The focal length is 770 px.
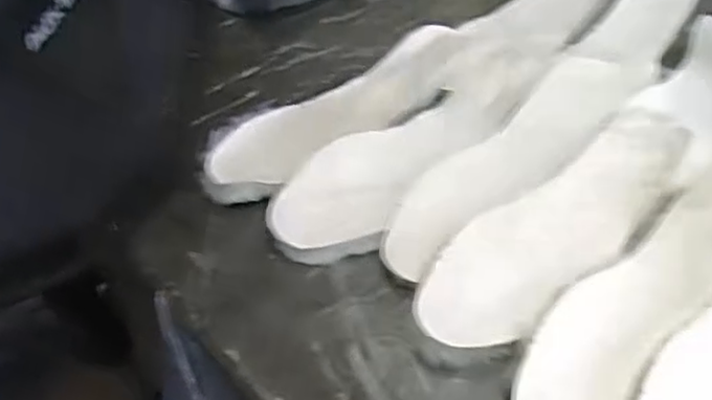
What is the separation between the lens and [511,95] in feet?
2.179

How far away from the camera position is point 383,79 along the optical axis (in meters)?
0.702

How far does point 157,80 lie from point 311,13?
258mm

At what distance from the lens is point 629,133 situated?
609 millimetres

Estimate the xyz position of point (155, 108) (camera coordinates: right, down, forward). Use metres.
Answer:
(-0.161, -0.074, 0.622)

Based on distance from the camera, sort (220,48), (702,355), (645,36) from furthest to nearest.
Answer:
(220,48) → (645,36) → (702,355)

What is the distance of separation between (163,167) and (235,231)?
9.1cm

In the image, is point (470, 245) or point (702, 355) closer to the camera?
point (702, 355)

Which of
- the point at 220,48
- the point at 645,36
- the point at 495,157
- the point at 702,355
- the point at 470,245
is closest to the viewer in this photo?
the point at 702,355

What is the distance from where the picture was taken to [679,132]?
0.597m

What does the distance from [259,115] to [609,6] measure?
1.187ft

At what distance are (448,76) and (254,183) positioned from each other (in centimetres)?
20.5

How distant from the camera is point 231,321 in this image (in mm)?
539

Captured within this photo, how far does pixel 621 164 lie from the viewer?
0.593m

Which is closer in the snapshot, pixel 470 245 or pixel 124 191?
pixel 470 245

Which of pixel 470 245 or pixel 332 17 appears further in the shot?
pixel 332 17

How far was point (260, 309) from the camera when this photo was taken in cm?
55.0

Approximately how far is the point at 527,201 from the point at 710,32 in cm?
26.5

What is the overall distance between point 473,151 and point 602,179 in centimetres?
9.9

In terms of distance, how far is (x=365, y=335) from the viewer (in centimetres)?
52.6

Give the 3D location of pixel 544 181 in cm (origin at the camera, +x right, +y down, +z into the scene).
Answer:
(14.4, -1.4, 58.8)

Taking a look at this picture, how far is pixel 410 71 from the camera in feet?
2.302

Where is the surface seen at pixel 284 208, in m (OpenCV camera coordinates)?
(-0.054, 0.007, 0.586)
